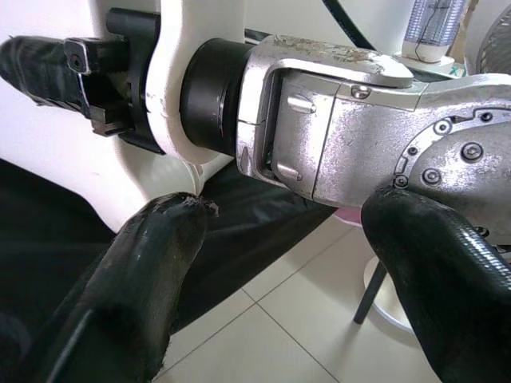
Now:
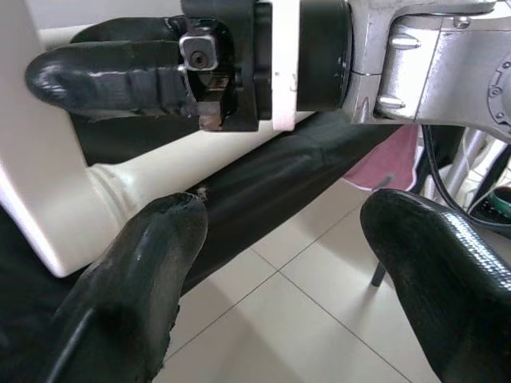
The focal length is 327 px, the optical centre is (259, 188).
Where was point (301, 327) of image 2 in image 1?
[278, 366]
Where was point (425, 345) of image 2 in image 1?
on the gripper
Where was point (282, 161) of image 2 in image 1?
[260, 201]
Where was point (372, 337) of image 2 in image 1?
[353, 380]
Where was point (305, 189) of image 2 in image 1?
[285, 235]
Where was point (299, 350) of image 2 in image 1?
out of view
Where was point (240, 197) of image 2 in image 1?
[205, 246]
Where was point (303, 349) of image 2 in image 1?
out of view
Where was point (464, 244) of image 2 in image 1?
on the gripper
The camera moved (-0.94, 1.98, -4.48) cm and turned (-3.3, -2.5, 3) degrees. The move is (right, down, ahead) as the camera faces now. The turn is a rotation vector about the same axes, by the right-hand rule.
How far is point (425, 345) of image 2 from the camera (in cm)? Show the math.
In image 1: it moves with the camera, so can't triangulate
Depth by eye ≈ 6.9 cm
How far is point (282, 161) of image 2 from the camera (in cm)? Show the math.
In image 1: (260, 201)
Lens distortion: small
With the camera's turn undone = (260, 201) rotated by (3.3, 2.5, -3) degrees = (274, 182)
Parallax in y = 182 − 161 = 21 px
Pixels from centre = 182 − 188 = -6 px
Depth = (focal length × move down − pixels from centre × move ahead) ÷ parallax = (327 × 1.98 − (-6) × (-4.48)) ÷ 21 = (647.46 − 26.88) ÷ 21 = 620.58 ÷ 21 = 29.6 cm
